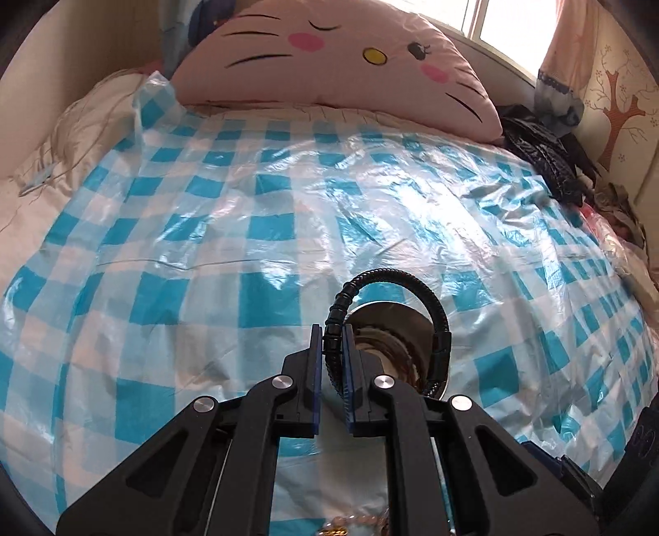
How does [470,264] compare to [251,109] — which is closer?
[470,264]

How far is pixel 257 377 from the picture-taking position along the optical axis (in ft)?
0.602

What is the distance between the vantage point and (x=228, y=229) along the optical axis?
0.934 ft

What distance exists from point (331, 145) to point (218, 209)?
30.8cm

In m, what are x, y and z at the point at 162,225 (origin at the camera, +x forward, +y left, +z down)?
(0.268, 0.206, -0.055)

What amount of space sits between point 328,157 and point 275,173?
0.427ft

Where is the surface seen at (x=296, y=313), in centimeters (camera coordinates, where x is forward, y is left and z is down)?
(22.4, 2.8, 3.9)

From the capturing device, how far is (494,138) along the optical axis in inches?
26.32

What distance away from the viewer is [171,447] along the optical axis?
44mm

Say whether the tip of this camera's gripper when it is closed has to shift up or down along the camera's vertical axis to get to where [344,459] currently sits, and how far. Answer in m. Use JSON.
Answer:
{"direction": "down", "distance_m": 0.109}

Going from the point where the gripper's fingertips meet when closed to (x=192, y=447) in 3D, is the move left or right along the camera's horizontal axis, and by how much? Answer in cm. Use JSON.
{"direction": "left", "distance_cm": 3.3}

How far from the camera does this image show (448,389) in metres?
0.201

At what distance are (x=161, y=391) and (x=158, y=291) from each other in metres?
0.097

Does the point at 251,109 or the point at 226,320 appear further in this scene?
the point at 251,109

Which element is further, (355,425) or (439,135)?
(439,135)

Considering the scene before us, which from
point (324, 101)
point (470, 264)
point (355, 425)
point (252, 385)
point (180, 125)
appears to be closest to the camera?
point (355, 425)

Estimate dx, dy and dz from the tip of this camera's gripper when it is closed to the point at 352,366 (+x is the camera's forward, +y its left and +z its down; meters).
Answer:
(-0.043, -0.009, 0.000)

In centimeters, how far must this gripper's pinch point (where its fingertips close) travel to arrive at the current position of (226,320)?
11.4

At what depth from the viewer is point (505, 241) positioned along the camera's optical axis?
371 mm

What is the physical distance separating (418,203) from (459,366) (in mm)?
272

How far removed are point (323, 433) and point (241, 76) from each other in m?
0.754

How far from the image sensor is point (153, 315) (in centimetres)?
19.2

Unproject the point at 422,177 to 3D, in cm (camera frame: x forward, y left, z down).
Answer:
(45.5, -18.8, -18.1)

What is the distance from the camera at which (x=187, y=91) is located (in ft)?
1.595

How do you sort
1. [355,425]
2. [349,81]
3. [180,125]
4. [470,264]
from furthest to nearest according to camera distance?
[349,81], [180,125], [470,264], [355,425]

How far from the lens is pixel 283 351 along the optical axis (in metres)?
0.201

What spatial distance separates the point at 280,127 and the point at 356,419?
2.049 ft
